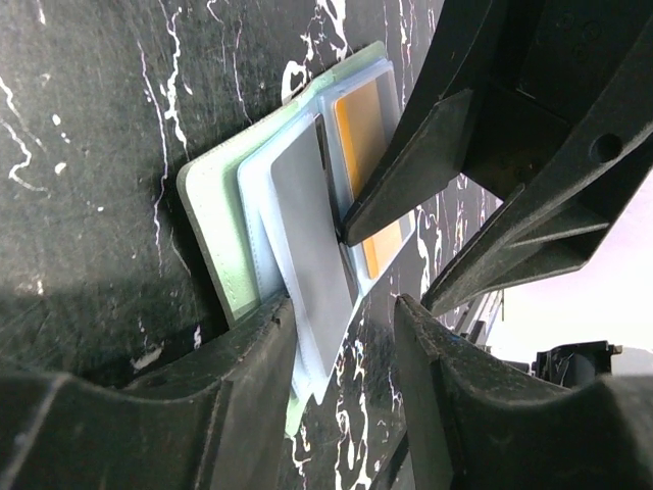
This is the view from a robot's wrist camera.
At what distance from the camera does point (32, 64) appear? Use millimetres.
84
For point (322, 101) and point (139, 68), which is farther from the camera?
point (322, 101)
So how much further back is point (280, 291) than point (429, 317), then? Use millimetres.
28
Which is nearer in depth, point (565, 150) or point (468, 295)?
point (565, 150)
